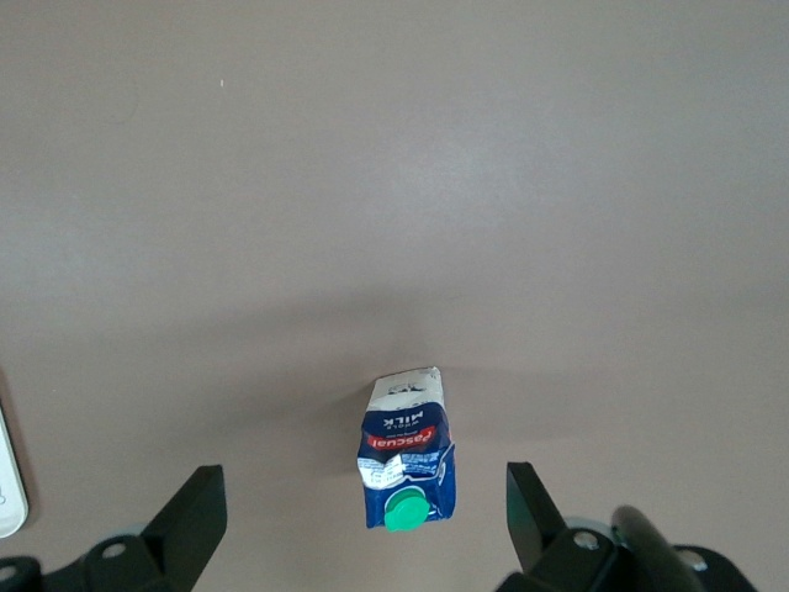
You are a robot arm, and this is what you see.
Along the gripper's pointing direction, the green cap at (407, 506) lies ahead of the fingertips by 0.174 m.
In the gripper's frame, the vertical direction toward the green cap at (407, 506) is down.
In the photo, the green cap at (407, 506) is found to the right of the gripper.
